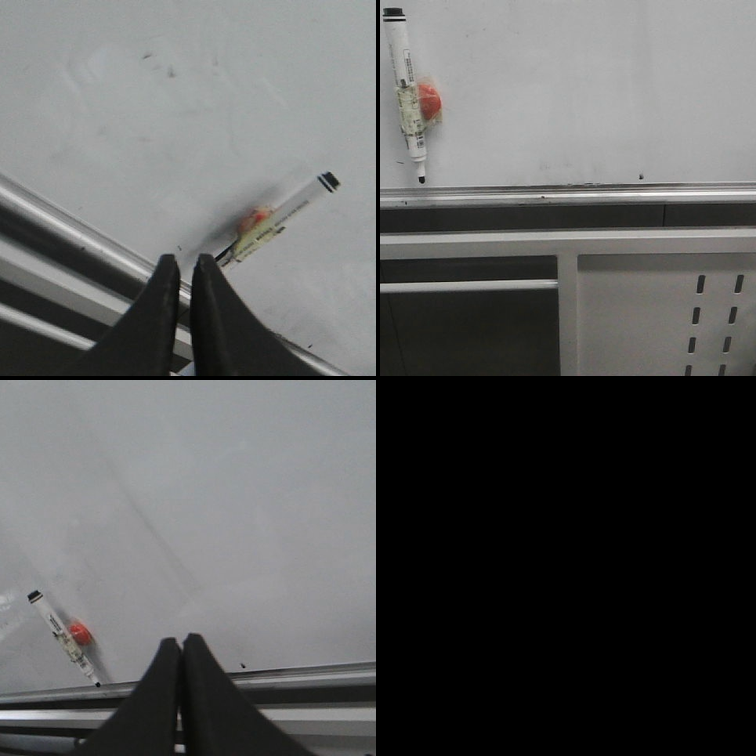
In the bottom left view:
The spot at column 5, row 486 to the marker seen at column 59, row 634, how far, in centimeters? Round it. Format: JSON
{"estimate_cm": 17}
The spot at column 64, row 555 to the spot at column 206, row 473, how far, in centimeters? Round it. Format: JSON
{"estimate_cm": 19}
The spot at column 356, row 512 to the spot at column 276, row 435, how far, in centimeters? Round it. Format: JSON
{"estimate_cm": 7}
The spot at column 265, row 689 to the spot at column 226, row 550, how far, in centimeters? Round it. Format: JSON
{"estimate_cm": 15}
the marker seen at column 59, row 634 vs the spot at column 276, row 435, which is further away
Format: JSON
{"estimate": "marker seen at column 59, row 634"}
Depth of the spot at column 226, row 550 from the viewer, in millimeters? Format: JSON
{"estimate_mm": 313}
